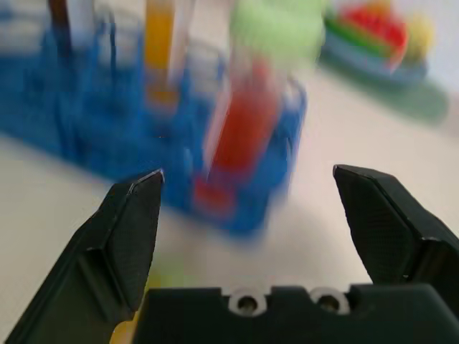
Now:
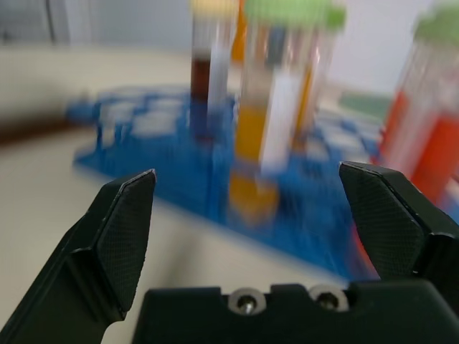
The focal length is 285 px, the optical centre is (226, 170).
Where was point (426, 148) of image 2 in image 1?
[226, 120]
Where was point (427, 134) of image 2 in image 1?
[226, 108]
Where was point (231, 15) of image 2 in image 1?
out of view
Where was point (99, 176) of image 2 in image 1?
out of view
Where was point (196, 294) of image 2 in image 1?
on the gripper
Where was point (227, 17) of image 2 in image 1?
out of view
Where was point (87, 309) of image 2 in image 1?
on the gripper
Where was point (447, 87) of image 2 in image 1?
[237, 72]
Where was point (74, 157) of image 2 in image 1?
out of view
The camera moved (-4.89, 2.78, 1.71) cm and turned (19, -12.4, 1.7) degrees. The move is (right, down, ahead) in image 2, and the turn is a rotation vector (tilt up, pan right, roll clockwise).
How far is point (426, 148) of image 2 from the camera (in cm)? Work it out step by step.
In image 1: (226, 120)
Lens distortion: small
With the camera's turn undone = (226, 120) rotated by (-19, 12.4, -1.7) degrees = (289, 215)
Shift in x = 289 − 426 = -137 px
Pixels from centre = 289 − 226 = 63 px
Depth = (focal length × move right − pixels from centre × move ahead) ÷ shift = (285 × (-4.89) − 63 × 1.71) ÷ (-137) = (-1393.65 − 107.73) ÷ (-137) = -1501.38 ÷ (-137) = 11.0 cm
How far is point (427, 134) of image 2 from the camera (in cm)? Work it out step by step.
In image 1: (226, 108)
Lens distortion: small
With the camera's turn undone = (226, 108) rotated by (-19, 12.4, -1.7) degrees = (288, 203)
Shift in x = 288 − 427 = -139 px
Pixels from centre = 288 − 226 = 62 px
Depth = (focal length × move right − pixels from centre × move ahead) ÷ shift = (285 × (-4.89) − 62 × 1.71) ÷ (-139) = (-1393.65 − 106.02) ÷ (-139) = -1499.67 ÷ (-139) = 10.8 cm
